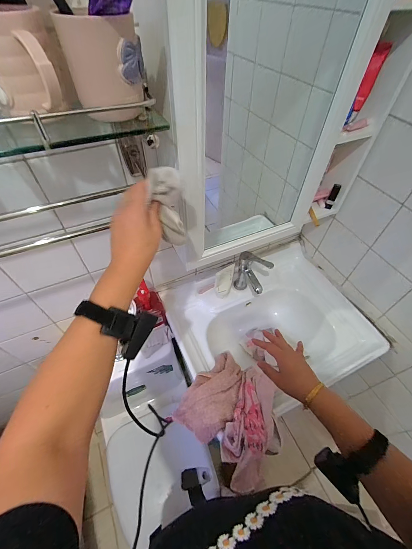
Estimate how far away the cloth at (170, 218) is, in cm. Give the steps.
Edges: (166, 166), (172, 245)
Real size ≈ 12.1 cm
Size in the image = √((172 − 166)² + (245 − 166)²) = 79 px
Focal length ≈ 250 px
Distance from the camera = focal length × real size ÷ size in the image = 250 × 12.1 ÷ 79 = 38.3 cm
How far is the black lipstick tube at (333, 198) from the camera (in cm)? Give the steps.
Edges: (338, 184), (326, 209)
Real size ≈ 8.4 cm
Size in the image = √((338 − 326)² + (209 − 184)²) = 28 px
Distance from the camera = focal length × real size ÷ size in the image = 250 × 8.4 ÷ 28 = 75.0 cm
